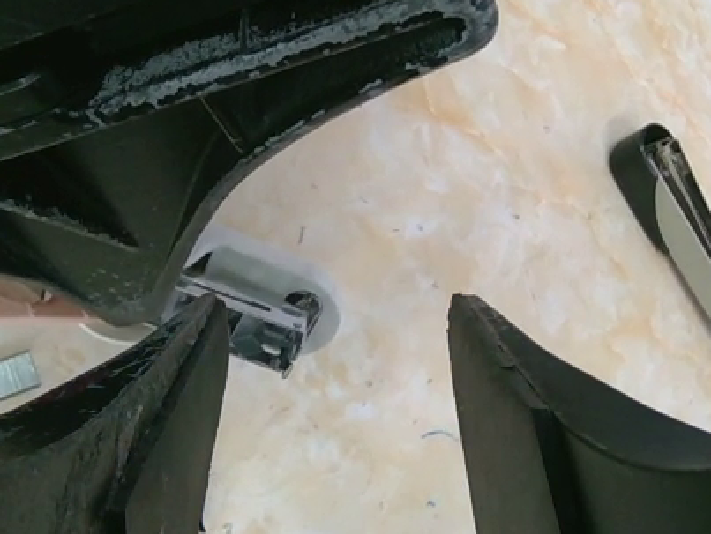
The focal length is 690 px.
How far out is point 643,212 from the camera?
0.358m

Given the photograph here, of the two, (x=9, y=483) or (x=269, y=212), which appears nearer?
(x=9, y=483)

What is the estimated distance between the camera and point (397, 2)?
0.071 meters

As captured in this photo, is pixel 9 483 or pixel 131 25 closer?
pixel 9 483

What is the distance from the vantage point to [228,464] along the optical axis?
25.9 centimetres

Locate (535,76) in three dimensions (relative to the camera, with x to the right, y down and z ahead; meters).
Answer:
(0.092, -0.097, 0.345)

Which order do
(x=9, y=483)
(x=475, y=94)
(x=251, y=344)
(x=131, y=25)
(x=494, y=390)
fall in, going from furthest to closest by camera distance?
(x=475, y=94) → (x=251, y=344) → (x=494, y=390) → (x=131, y=25) → (x=9, y=483)

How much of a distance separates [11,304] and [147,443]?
0.273ft

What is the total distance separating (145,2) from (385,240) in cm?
22.5

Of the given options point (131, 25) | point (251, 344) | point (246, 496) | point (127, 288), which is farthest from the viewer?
point (246, 496)

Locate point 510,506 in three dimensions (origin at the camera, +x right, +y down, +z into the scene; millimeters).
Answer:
(22, 33, 99)

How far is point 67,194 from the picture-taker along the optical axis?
11.4 cm

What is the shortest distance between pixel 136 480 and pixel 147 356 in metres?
0.024

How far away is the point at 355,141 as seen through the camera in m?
0.296

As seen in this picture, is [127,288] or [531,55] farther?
[531,55]

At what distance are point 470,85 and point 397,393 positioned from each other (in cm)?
14.9

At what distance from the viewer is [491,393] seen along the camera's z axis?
11.0 cm

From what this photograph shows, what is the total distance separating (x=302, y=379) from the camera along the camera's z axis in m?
0.274

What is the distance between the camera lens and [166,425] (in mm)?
99

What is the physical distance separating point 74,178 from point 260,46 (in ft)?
0.173

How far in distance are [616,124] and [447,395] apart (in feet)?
0.585

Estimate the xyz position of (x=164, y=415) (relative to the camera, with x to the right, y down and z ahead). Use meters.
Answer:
(-0.026, 0.020, 0.098)

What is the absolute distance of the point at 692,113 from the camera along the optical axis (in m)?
0.395
